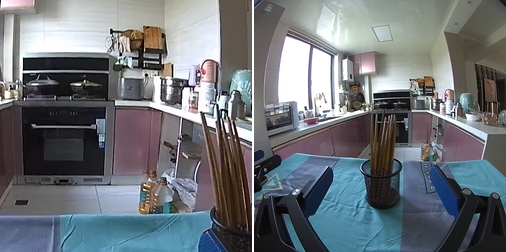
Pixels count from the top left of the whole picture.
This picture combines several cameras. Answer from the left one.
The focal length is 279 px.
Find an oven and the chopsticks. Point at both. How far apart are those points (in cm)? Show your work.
Oven: pixel (65, 143), depth ≈ 246.8 cm
Chopsticks: pixel (228, 173), depth ≈ 30.1 cm
Difference across the image ≈ 37.1 cm
Depth difference = 246.8 - 30.1 = 216.7 cm
Total distance = √(difference across the image² + depth difference²) = √(37.1² + 216.7²) = 219.9 cm
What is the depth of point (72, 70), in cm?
266.8
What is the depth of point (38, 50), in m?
2.74
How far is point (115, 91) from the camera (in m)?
2.74
